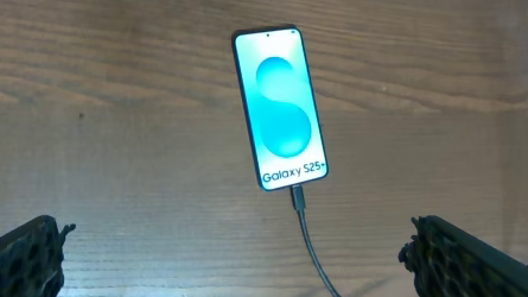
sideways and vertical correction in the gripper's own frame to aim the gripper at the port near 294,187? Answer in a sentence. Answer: The gripper should go 6.0 cm to the right and 17.3 cm down.
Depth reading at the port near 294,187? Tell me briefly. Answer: 38.5 cm, roughly.
